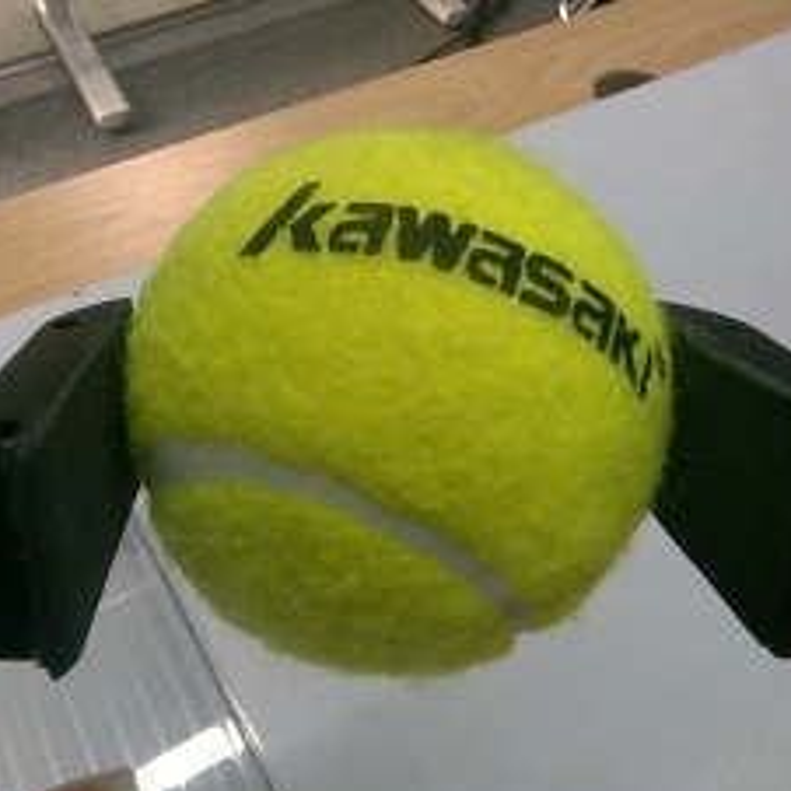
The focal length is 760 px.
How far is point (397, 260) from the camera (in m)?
0.080
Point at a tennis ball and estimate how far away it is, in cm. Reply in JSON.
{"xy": [397, 337], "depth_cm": 7.7}
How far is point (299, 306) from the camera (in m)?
0.080
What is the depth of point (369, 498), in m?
0.079
